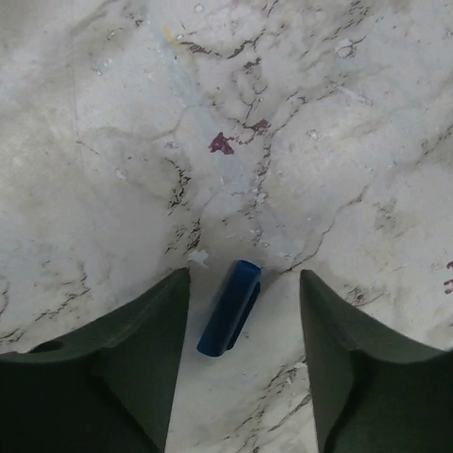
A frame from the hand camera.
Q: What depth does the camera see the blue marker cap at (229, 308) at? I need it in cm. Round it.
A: 15 cm
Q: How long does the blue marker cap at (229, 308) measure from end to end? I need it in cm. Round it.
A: 4 cm
